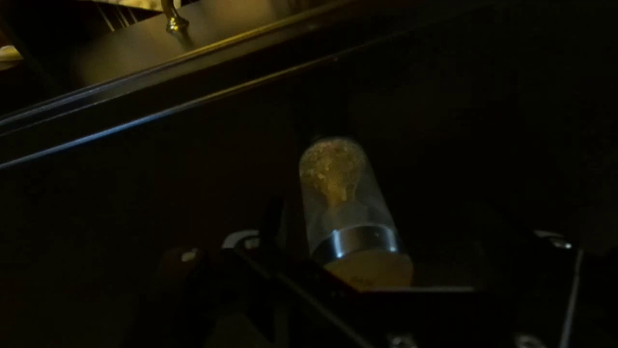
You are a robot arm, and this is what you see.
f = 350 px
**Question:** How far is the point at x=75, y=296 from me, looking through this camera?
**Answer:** ~27.9 cm.

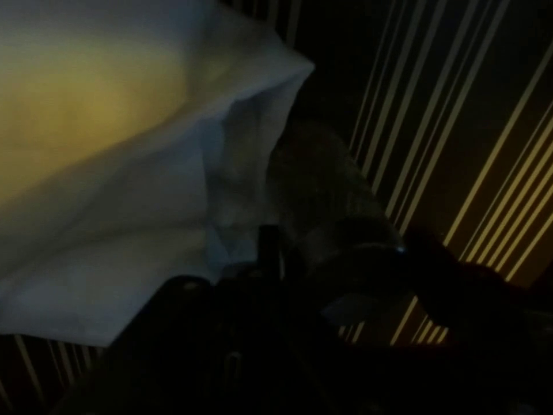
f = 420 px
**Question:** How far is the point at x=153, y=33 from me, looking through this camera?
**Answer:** ~12.7 cm.

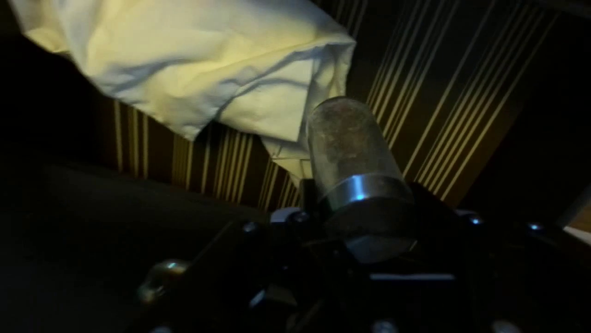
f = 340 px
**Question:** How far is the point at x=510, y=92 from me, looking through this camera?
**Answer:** ~39.4 cm.

